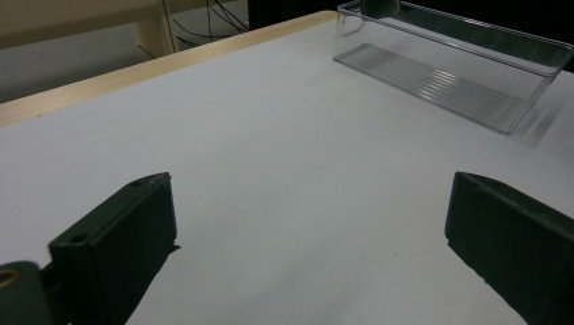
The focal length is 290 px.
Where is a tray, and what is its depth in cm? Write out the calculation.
Position in the image: (474, 52)
Edges: (334, 37), (544, 90)
Apparent size = √((544 - 334)² + (90 - 37)²) = 217 px
Actual size ≈ 25.2 cm
Depth = focal length × actual size / apparent size = 290 × 25.2 / 217 = 33.7 cm
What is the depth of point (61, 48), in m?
1.939
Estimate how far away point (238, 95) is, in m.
0.362
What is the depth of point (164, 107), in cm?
33.9
